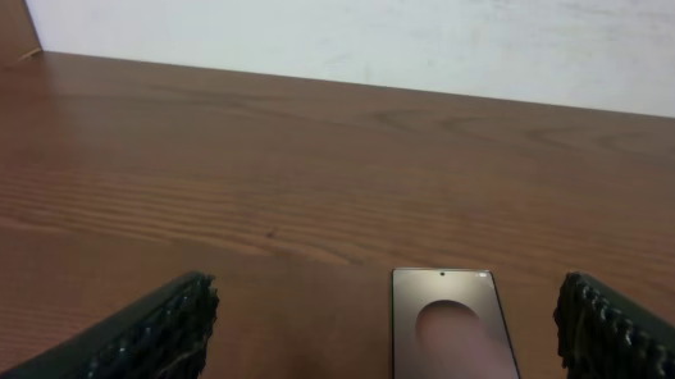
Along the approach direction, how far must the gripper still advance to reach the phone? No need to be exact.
12 centimetres
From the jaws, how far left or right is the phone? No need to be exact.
Right: 4 centimetres
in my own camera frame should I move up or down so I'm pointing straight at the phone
Down
